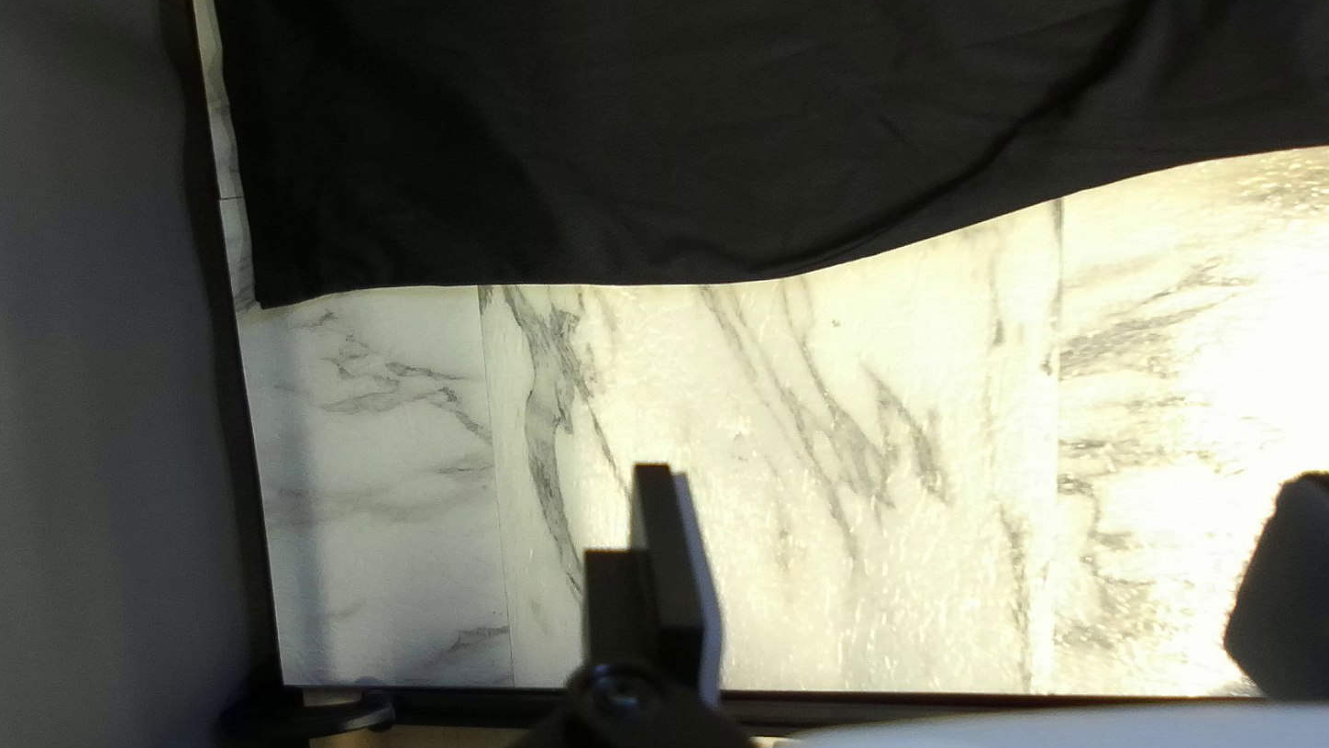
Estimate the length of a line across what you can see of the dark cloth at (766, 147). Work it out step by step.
True span: about 54.0 cm
Edge pixels: (240, 147), (1284, 147)
Apparent span = 1284 - 240 = 1044 px
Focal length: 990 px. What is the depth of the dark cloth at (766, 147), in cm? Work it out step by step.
Distance = focal length * true span / apparent span = 990 * 54.0 / 1044 = 51.2 cm
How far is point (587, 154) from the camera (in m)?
0.539
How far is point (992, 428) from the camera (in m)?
0.522
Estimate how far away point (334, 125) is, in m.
0.567
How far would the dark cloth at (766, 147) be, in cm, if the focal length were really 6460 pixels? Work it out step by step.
Distance = focal length * true span / apparent span = 6460 * 54.0 / 1044 = 334.1 cm
